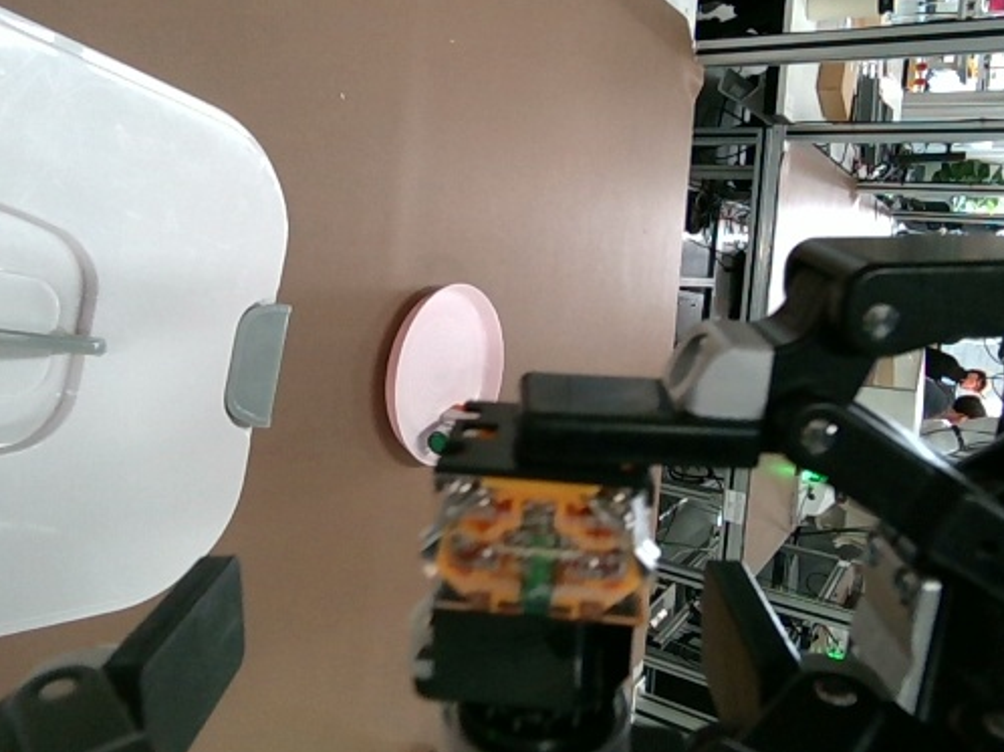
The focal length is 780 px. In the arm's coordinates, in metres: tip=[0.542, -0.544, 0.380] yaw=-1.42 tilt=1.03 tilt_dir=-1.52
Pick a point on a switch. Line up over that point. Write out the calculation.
Switch: at (539, 551)
Where the gripper would land: (471, 602)
Gap right in the picture ≈ 0.002 m
Gap up in the picture ≈ 0.015 m
Picture right, in the arm's axes = (cos(yaw), sin(yaw)) = (cos(-1.42), sin(-1.42)) = (0.150, -0.989)
Picture up, in the arm's axes = (-sin(yaw), cos(yaw)) = (0.989, 0.150)
Move = gap right × picture right + gap up × picture up = 0.002 × (0.150, -0.989) + 0.015 × (0.989, 0.150) = (0.015, 0.000) m
New position = tip + move = (0.542, -0.544) + (0.015, 0.000) = (0.557, -0.544) m
Length of the move = √(0.015² + 0.000²) = 0.015 m
Lined up before the move (within 0.02 m)? 0.015 < 0.02, so yes
